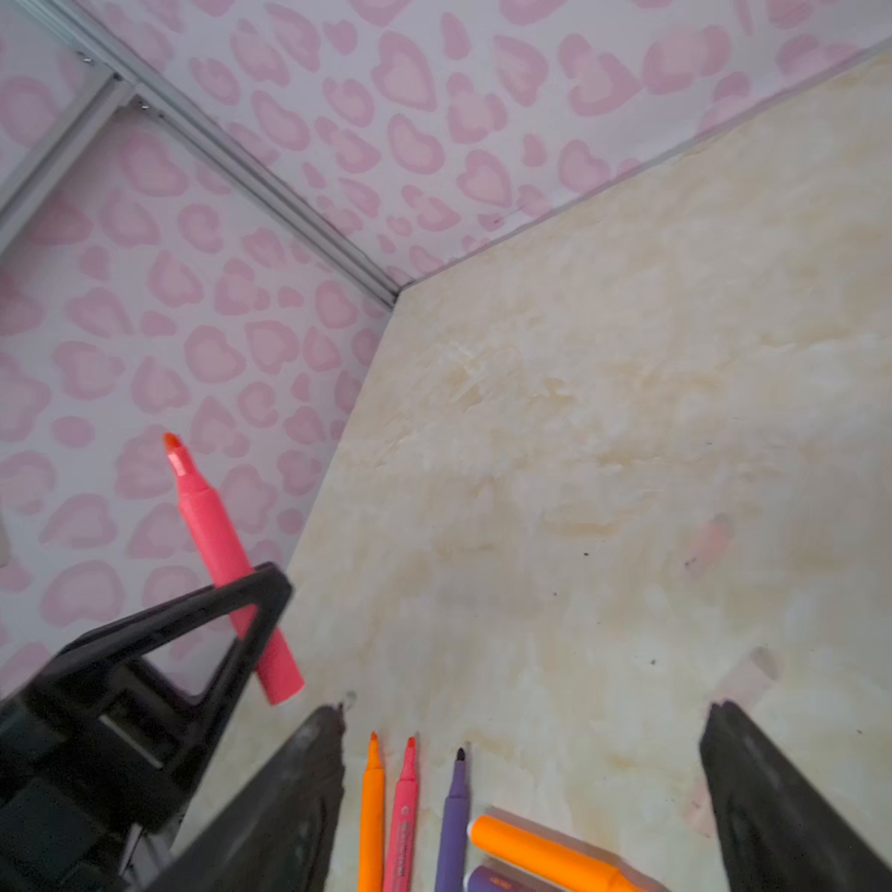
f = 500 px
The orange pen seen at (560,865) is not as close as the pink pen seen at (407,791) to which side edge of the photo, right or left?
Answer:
left
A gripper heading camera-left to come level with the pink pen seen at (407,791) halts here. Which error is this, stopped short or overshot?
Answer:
stopped short
